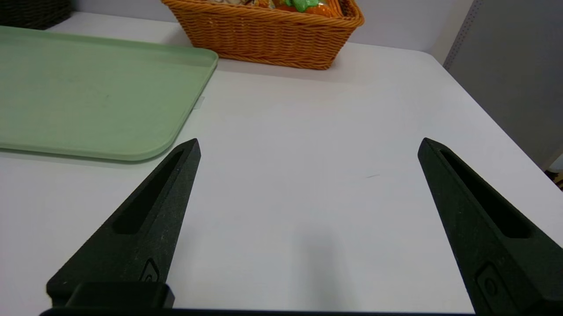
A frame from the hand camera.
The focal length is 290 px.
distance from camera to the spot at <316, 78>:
438 mm.
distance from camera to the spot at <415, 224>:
239 mm.
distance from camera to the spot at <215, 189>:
248 mm.
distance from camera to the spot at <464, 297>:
194 mm.
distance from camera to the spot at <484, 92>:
694 mm.
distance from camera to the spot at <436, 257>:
217 mm.
